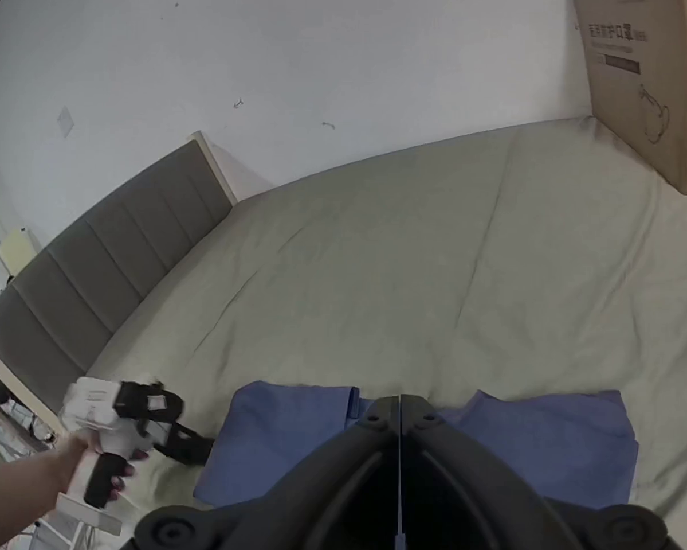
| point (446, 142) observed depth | 38.5in. |
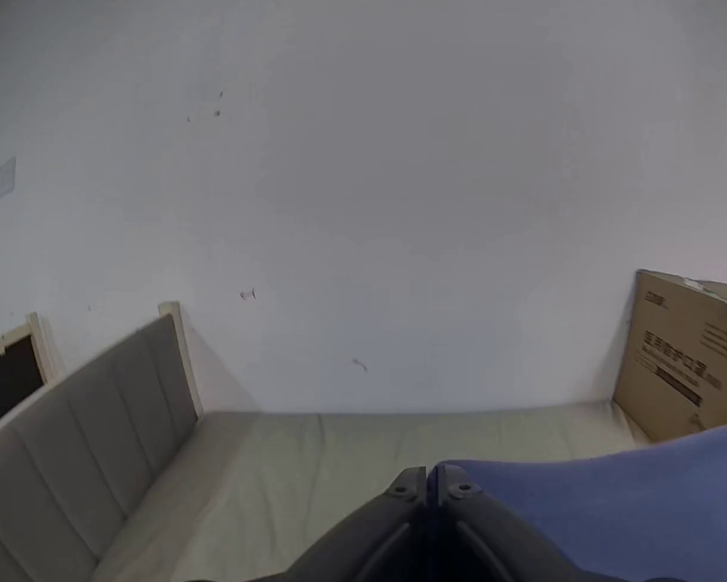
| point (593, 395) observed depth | 38.5in. |
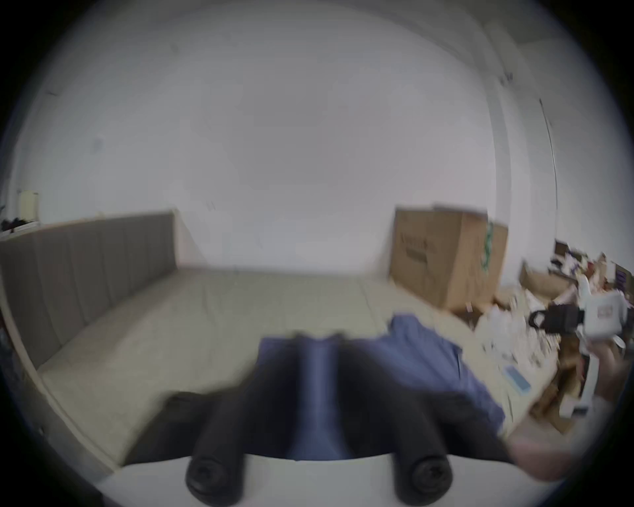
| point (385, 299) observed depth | 37.4in. |
